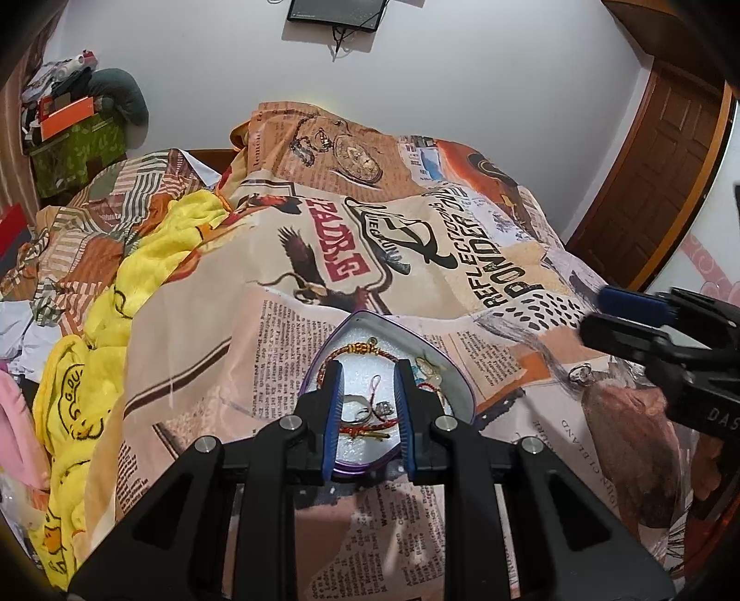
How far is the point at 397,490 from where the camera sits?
0.132 metres

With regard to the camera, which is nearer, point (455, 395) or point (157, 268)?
point (455, 395)

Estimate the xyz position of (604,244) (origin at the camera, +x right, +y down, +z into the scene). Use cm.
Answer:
(170.4, -39.4, 152.4)

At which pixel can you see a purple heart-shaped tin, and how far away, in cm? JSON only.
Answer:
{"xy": [457, 394], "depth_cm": 16.0}

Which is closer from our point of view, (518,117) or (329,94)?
(329,94)

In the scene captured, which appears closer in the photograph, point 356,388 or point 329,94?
point 356,388

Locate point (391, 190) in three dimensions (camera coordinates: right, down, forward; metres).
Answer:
(0.042, -0.219, 0.549)

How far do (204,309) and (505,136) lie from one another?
1747 mm

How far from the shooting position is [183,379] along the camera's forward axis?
16.2 centimetres

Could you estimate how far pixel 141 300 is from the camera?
0.245 m

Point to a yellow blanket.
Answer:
(92, 369)

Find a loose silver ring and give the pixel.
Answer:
(579, 371)

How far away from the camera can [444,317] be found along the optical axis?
251mm

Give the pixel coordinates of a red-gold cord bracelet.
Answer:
[355, 349]

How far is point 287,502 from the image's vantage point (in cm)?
5.2

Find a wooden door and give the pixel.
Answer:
(657, 186)

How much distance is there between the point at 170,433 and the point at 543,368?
266mm

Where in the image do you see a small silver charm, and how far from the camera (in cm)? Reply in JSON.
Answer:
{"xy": [382, 408], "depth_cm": 14.8}

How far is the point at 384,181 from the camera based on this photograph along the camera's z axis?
0.569 meters

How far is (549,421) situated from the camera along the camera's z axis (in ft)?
0.477

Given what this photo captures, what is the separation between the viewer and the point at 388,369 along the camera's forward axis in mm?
167

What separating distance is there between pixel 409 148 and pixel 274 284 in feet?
2.331

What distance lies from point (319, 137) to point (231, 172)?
0.213 metres
